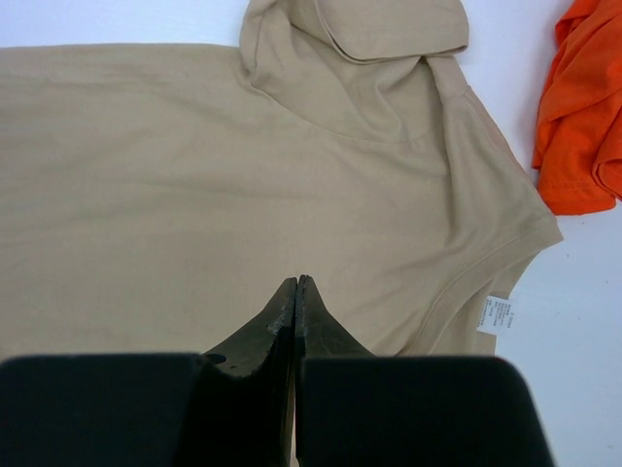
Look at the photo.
### distance camera the point at (24,254)
Report lengths in cm.
The point at (24,254) sits about 30.1 centimetres away.

### How far from the camera would you say the point at (415,165) is, in cm?
It's roughly 31.1 centimetres from the lens.

### How long would a straight line from the point at (24,254) to the point at (415,165) be, in cm?
Looks like 32.0 centimetres.

### please estimate depth for the point at (312,338)
Report lengths in cm.
Maybe 8.7 centimetres.

### Camera distance of the point at (414,261), in cm?
31.7 centimetres or so.

### Quick check: how far is the point at (259,79) from the point at (224,46), in cm?
Around 3.8 centimetres.

